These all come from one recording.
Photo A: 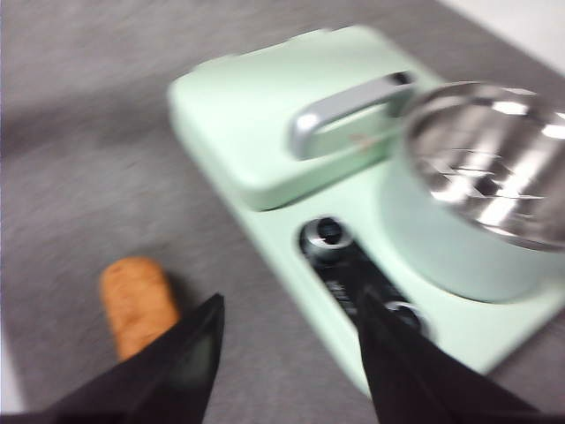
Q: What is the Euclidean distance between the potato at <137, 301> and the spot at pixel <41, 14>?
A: Around 519mm, point to point.
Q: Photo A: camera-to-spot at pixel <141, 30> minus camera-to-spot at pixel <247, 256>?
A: Around 202mm deeper.
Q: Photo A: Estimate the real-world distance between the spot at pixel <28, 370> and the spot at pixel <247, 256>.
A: Best guess: 190mm.
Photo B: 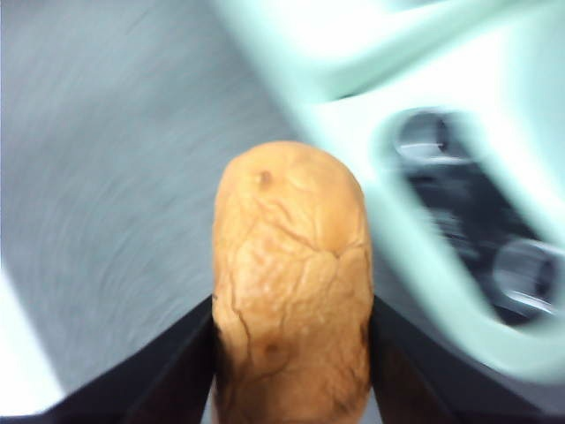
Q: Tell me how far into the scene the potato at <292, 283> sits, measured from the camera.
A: Depth: 96mm.
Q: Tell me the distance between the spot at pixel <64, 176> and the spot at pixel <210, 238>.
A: Somewhere around 109mm.
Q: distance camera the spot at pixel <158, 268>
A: The depth is 256mm.
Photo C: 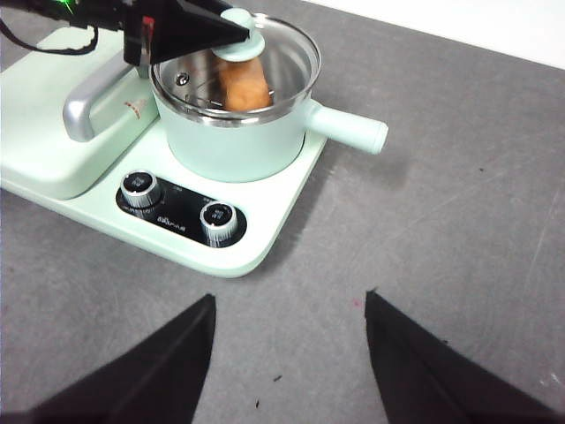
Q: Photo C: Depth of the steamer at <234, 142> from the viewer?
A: Close to 360mm.
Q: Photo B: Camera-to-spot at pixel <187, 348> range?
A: The spot at pixel <187, 348> sits about 90mm away.
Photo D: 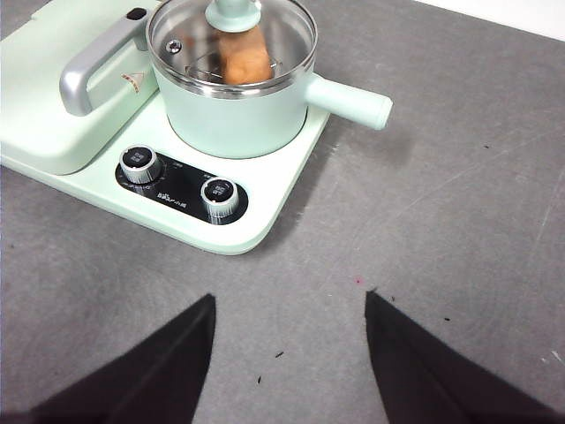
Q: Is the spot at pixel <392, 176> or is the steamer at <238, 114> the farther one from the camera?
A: That would be the spot at pixel <392, 176>.
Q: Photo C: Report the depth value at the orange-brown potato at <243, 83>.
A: The depth is 376mm.
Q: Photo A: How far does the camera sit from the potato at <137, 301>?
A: Looks like 292mm.
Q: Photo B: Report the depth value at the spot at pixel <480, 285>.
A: Its depth is about 199mm.
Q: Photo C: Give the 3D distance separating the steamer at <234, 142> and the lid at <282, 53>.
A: Close to 115mm.
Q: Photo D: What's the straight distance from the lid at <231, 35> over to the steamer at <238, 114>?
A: Approximately 73mm.
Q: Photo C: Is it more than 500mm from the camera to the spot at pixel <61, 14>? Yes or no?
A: no
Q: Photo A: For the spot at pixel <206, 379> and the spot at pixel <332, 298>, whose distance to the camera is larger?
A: The spot at pixel <332, 298> is further.
